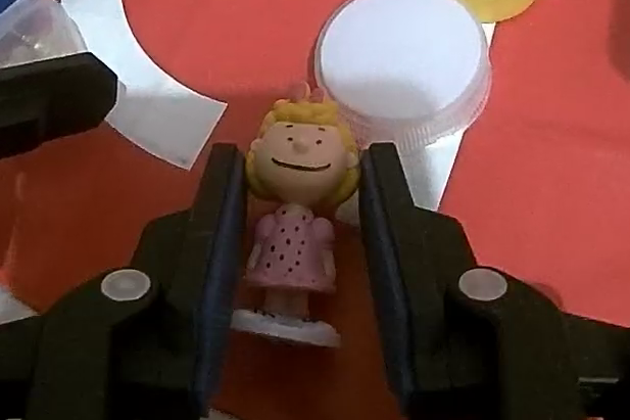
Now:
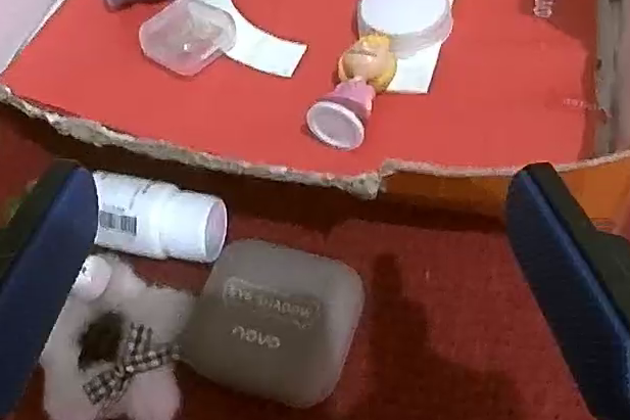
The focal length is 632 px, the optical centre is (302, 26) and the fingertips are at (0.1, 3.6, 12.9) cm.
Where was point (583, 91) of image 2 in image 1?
out of view
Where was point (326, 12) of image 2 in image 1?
[272, 31]
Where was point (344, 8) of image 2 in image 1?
[303, 27]
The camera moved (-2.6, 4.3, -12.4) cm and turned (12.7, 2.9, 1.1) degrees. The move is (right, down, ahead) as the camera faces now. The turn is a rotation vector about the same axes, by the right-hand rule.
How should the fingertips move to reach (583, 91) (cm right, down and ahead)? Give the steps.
Same point in image 1: out of view, so can't triangulate
Depth ≈ 22.7 cm
Right of the camera ≈ 10.9 cm
Down from the camera ≈ 2.5 cm
From the fingertips = (right, down, depth) - fingertips = (10.9, 2.5, 22.7) - (0.1, 3.6, 12.9) = (10.8, -1.1, 9.8) cm
Would closing now pinch that exact spot? no
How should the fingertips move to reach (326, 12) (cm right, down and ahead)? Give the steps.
Same point in image 1: (272, 31)
Lens distortion: small
Without the rotation = (272, 31) rotated by (-12.7, -2.9, -1.1) degrees = (240, 175)
Shift in y = 175 - 12 = 163 px
Pixels from centre = 175 - 26 = 149 px
Depth = (focal length · move down - pixels from centre · move ahead) / shift = (632 · 4.3 - 149 · (-12.4)) / 163 = (2717.6 - (-1847.6)) / 163 = 4565.2 / 163 = 28.0 cm
Right of the camera = (x - centre x) · depth / focal length = (326 - 302) · 28.0 / 632 = 1.1 cm
Down from the camera = (y - centre y) · depth / focal length = (12 - 26) · 28.0 / 632 = -0.6 cm
From the fingertips = (right, down, depth) - fingertips = (1.1, -0.6, 28.0) - (0.1, 3.6, 12.9) = (1.0, -4.2, 15.1) cm
Would closing now pinch that exact spot? no
